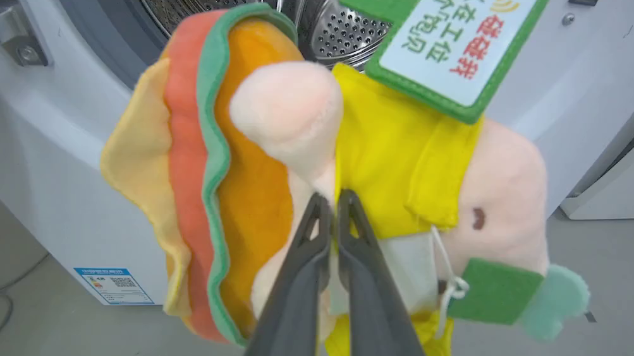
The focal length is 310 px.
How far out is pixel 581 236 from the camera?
640 millimetres

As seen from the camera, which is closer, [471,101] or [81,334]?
[471,101]

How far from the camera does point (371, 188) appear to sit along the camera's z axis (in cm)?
10.4

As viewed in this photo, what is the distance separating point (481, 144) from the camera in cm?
9.8

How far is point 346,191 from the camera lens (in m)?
0.103

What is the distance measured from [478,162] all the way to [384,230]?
0.125 feet

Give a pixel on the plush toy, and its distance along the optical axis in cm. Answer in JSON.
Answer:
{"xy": [382, 151], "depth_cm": 10.3}

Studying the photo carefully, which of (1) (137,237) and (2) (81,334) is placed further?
(2) (81,334)

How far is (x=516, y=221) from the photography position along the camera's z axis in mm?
97

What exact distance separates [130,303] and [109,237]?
0.176 meters

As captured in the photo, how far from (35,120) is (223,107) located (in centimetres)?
24.7

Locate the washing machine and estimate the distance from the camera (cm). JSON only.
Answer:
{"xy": [54, 170], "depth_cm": 29.5}

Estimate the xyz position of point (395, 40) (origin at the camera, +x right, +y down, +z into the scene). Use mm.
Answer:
(25, -44, 98)

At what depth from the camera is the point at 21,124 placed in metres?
0.262

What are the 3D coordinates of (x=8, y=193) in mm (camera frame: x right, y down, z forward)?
(-304, 15, 316)

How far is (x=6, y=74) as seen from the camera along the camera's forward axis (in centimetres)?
24.3

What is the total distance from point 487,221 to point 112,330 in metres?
0.585

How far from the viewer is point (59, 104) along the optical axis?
0.884 ft

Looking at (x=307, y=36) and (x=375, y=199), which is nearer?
(x=375, y=199)
